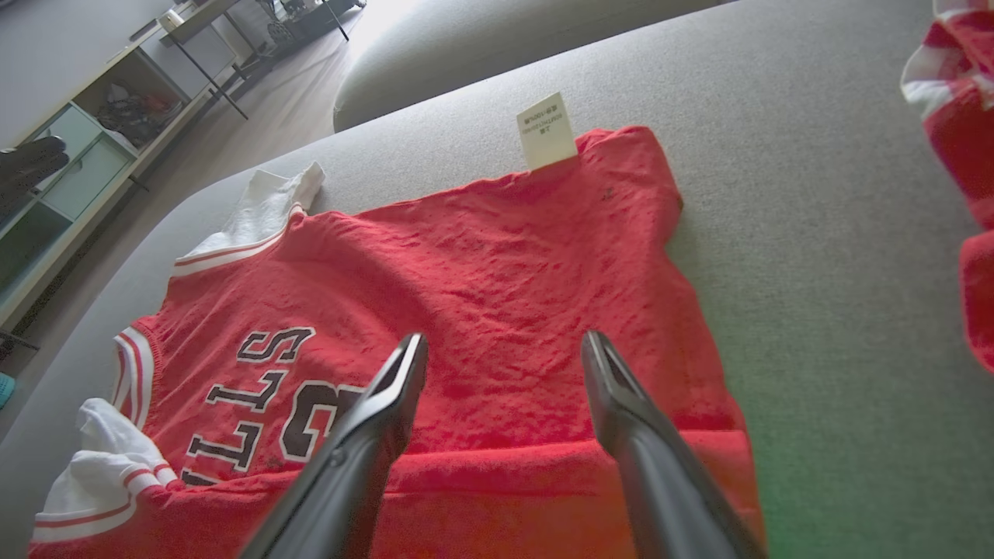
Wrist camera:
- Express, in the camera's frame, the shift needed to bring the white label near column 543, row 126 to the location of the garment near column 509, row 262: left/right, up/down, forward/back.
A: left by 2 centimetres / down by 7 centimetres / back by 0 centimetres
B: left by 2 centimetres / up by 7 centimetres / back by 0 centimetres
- A
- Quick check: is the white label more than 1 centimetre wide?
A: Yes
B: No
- A
